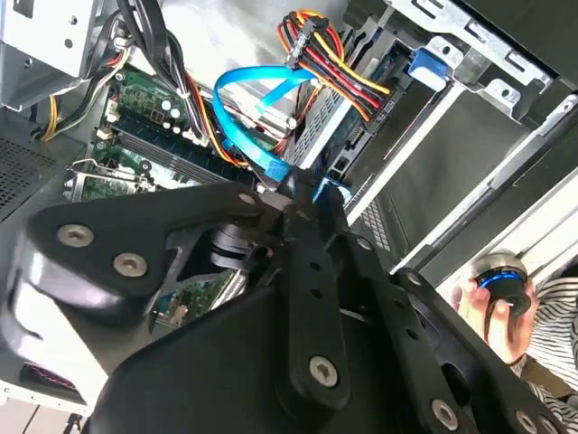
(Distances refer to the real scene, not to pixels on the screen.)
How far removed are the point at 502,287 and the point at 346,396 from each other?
16.51 inches

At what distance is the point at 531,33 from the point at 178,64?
197mm

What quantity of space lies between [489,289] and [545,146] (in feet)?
0.980

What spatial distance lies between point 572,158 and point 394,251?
0.119 m

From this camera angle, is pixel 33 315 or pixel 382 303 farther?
pixel 382 303

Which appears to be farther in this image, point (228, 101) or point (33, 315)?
point (228, 101)

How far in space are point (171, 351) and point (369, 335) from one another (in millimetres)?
48

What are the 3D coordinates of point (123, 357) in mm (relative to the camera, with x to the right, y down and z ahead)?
(-29, 25, 63)

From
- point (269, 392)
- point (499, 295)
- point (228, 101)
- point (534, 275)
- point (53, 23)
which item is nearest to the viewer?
point (269, 392)

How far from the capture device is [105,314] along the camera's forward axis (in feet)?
0.213

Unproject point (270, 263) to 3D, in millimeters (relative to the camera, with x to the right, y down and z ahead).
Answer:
(-5, 14, 104)

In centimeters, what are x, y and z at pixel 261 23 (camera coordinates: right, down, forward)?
(-2.1, -15.5, 28.9)

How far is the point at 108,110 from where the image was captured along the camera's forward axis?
30.7 cm

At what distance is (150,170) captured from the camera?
35.1 cm

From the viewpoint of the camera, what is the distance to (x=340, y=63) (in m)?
0.159

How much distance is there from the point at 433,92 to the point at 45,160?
0.311 m

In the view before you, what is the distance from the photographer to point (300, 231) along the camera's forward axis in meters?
0.110

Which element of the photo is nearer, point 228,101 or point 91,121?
point 228,101

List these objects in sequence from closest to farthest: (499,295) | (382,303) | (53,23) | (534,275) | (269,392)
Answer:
1. (269,392)
2. (382,303)
3. (53,23)
4. (499,295)
5. (534,275)

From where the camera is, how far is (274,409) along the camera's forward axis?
0.060 metres

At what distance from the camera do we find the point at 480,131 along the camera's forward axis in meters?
0.225

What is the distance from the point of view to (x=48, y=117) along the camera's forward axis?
0.330 meters

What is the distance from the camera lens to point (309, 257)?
9.4 centimetres
